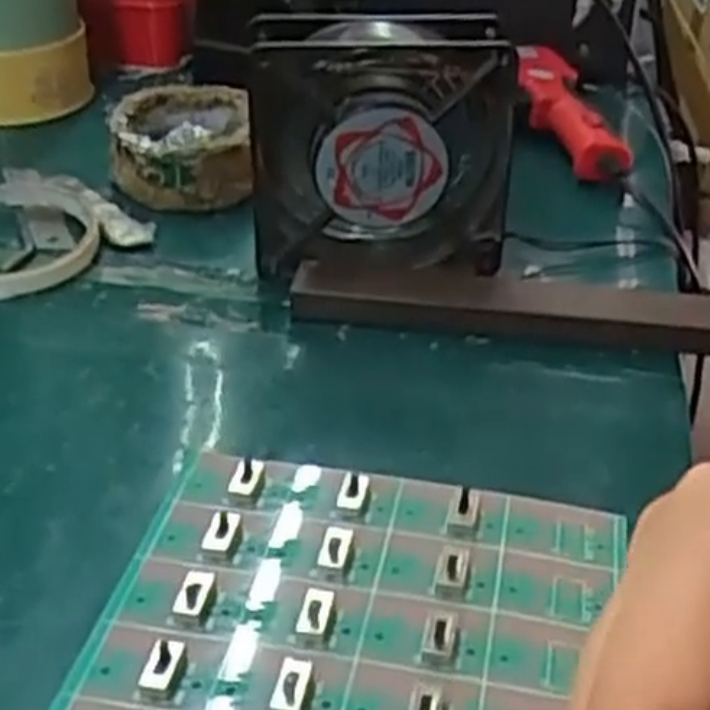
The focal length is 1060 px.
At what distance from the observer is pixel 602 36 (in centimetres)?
68.6

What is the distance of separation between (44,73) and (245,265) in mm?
213

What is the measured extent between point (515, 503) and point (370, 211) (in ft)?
0.76

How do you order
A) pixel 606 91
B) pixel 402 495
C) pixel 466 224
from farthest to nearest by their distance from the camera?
1. pixel 606 91
2. pixel 466 224
3. pixel 402 495

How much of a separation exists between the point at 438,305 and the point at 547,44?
1.024 ft

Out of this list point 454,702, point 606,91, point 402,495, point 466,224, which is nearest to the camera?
point 454,702

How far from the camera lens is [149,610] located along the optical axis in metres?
0.27

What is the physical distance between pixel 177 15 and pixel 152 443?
1.232ft

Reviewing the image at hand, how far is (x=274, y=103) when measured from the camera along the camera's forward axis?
18.60 inches

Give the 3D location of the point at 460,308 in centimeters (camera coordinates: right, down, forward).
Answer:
(4.7, -2.1, 47.4)

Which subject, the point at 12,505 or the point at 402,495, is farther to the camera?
the point at 12,505

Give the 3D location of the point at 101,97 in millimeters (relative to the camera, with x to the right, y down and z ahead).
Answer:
(-159, -162, 667)

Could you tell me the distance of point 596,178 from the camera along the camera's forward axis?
0.59 m

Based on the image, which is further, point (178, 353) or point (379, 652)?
point (178, 353)

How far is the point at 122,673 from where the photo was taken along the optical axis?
0.833ft

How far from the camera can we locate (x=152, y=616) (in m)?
0.27

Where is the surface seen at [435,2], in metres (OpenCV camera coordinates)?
(0.055, -0.242, 0.712)

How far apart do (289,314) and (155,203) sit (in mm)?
121

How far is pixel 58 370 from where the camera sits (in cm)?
45.8

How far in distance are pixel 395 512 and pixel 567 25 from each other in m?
0.49

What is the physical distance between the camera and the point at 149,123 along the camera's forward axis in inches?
23.68

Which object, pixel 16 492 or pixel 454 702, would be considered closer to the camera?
pixel 454 702

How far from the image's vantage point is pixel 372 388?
0.45 meters
